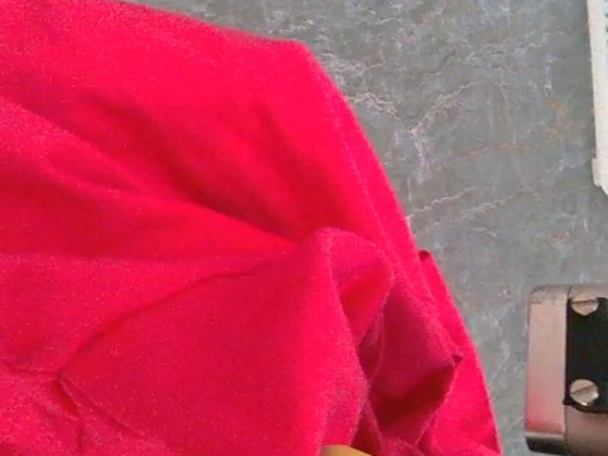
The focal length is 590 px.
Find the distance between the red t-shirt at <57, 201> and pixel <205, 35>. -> 64 millimetres
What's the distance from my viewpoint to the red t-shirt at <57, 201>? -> 156 millimetres
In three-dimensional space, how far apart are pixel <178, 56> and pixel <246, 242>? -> 57 millimetres
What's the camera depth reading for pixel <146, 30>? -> 172 millimetres
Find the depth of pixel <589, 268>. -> 417 millimetres
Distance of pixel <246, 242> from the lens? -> 170 millimetres
